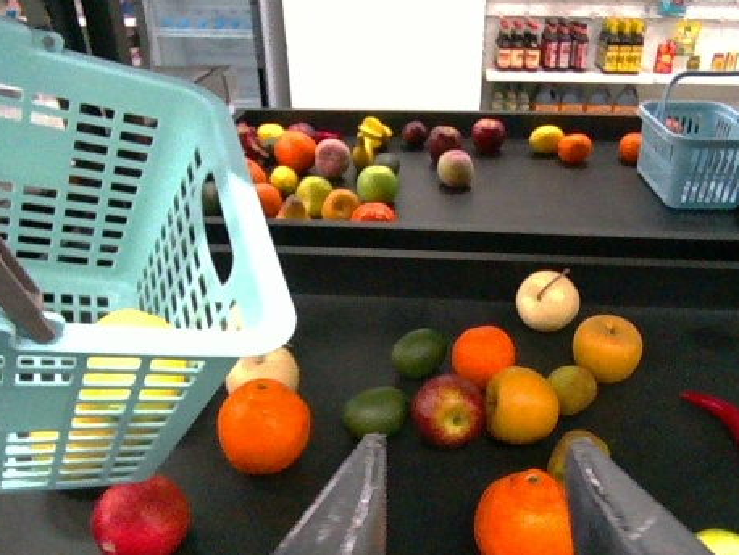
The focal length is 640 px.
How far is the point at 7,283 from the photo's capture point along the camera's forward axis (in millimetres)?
275

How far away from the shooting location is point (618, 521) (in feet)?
0.243

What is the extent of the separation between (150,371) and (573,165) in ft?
4.195

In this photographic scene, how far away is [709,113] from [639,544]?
151.1cm

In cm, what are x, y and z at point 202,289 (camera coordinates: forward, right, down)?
(52.2, -13.2, 1.0)

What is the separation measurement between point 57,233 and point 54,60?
0.467ft

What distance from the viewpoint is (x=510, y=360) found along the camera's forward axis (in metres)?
0.752

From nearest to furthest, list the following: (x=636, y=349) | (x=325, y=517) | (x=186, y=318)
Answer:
(x=325, y=517) < (x=186, y=318) < (x=636, y=349)

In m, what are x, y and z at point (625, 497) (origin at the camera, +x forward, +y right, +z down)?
(0.077, 0.032, 0.028)

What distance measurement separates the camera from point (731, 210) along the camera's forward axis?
1.200 metres

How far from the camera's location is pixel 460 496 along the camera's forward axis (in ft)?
2.069

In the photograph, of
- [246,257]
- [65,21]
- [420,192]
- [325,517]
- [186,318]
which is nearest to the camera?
[325,517]

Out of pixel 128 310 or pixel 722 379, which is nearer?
pixel 128 310

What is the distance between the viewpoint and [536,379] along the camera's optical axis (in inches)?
26.75

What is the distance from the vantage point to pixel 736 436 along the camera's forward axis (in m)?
0.665

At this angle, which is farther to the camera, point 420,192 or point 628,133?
point 628,133

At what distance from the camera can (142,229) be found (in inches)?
22.58

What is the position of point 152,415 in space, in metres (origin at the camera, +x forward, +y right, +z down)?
(0.401, -0.133, 0.085)

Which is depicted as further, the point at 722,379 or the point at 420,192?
the point at 420,192

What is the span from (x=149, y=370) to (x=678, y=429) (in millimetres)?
595

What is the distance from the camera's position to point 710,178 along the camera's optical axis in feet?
3.893

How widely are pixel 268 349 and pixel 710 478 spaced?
0.522m

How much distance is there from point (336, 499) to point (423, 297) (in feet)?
2.915
